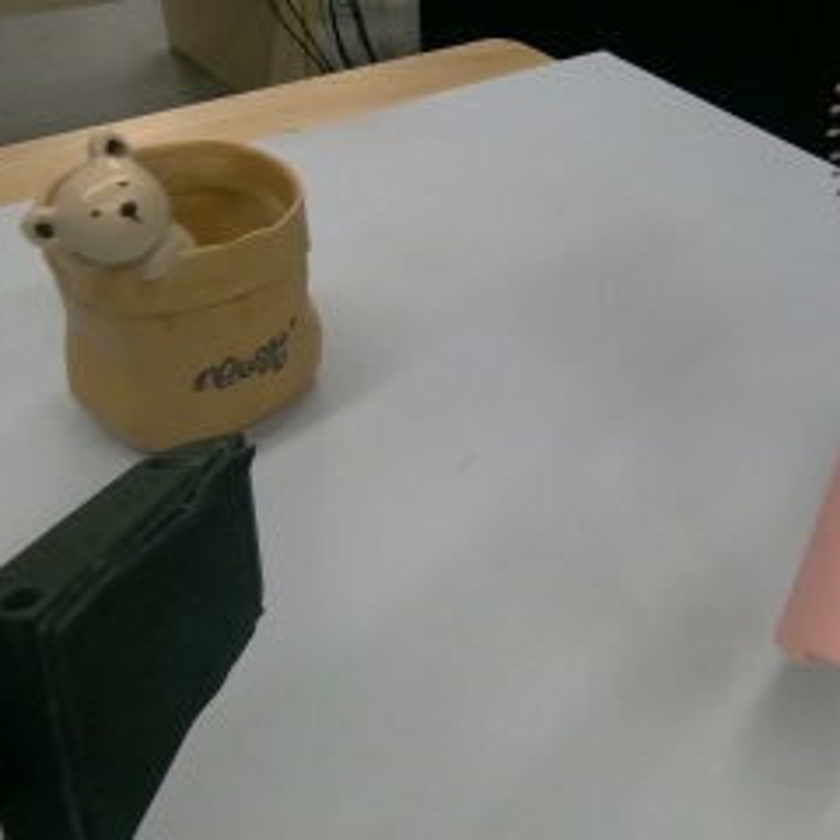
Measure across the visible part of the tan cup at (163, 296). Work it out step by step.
True size ≈ 7.2 cm
Edges: (67, 313), (305, 273)
Apparent size = √((305 − 67)² + (313 − 273)²) = 241 px
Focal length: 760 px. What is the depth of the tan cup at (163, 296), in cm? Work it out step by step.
Depth = focal length × true size / apparent size = 760 × 7.2 / 241 = 22.7 cm
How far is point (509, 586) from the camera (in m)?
0.243
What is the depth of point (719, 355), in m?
0.341
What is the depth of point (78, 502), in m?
0.243
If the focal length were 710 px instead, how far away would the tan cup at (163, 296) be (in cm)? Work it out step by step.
Depth = focal length × true size / apparent size = 710 × 7.2 / 241 = 21.2 cm
